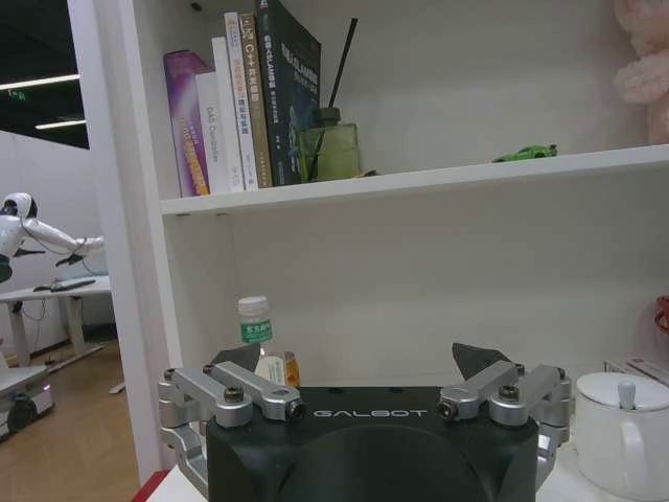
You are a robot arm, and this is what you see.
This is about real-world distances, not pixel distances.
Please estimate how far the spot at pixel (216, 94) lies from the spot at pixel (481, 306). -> 54.9 cm
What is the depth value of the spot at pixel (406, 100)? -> 70.5 cm
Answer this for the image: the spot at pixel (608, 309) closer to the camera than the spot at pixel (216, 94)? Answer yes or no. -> No
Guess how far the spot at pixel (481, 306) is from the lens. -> 72.8 cm
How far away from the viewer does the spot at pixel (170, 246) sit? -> 54.1 cm
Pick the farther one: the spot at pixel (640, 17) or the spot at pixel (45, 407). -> The spot at pixel (45, 407)
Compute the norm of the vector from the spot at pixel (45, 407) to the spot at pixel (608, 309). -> 311.9 cm
